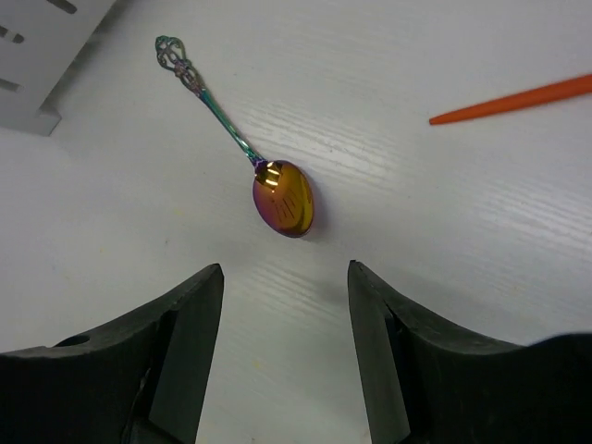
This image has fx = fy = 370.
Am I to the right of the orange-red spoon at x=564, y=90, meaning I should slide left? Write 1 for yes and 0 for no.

0

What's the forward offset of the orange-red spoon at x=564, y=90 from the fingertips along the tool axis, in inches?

3.0 in

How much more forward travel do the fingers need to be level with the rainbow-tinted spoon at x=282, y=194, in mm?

59 mm

